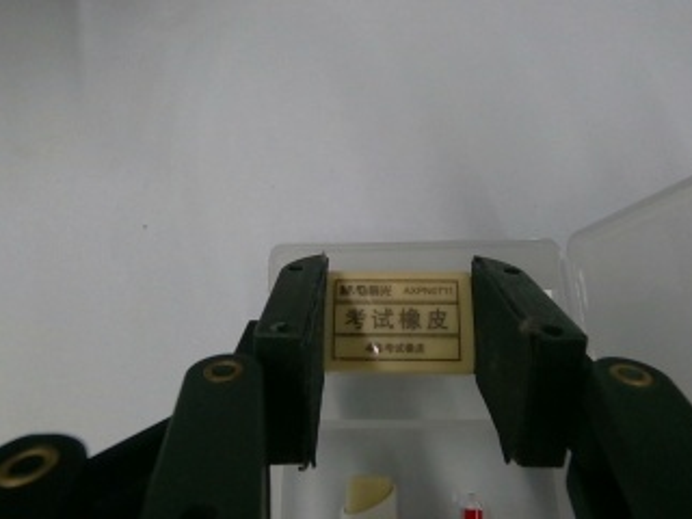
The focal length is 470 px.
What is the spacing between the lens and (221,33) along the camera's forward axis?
0.572 feet

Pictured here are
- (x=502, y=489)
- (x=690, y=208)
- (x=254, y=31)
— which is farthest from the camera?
(x=254, y=31)

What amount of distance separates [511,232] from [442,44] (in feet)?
0.248

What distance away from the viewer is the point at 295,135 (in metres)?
0.156

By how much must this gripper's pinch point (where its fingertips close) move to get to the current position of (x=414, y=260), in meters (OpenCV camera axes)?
(0.010, -0.006, 0.025)

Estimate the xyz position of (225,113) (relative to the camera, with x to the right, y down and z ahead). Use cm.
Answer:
(-4.1, -5.0, 16.1)

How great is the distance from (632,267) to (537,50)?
83 mm

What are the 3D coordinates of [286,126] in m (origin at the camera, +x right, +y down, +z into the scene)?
(-0.020, -0.044, 0.157)

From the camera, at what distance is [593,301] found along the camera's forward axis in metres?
0.130

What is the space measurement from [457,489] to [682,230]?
99 millimetres

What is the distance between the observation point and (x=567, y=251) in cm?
13.6

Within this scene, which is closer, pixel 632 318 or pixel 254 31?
pixel 632 318

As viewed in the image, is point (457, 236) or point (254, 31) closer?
point (457, 236)

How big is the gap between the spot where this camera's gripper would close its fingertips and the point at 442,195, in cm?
4.6

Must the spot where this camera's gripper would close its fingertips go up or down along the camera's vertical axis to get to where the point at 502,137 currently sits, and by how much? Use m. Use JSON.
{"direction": "up", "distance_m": 0.046}

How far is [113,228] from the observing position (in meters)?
0.147

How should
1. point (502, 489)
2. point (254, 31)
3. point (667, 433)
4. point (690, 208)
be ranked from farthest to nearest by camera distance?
point (254, 31)
point (690, 208)
point (502, 489)
point (667, 433)

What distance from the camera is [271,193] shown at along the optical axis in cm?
14.9

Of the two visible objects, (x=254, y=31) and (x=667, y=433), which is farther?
(x=254, y=31)

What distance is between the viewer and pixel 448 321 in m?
0.085

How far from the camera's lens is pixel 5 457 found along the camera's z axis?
0.181 feet

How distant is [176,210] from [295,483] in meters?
0.088

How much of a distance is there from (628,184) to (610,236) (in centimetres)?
1.9

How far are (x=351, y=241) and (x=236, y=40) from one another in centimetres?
9.2

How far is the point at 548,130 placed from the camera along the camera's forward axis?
15.1 cm

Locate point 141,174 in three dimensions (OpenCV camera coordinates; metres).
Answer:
(-0.067, -0.028, 0.154)

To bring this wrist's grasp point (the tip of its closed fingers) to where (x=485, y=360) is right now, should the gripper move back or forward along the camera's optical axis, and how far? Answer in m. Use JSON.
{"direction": "back", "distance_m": 0.030}
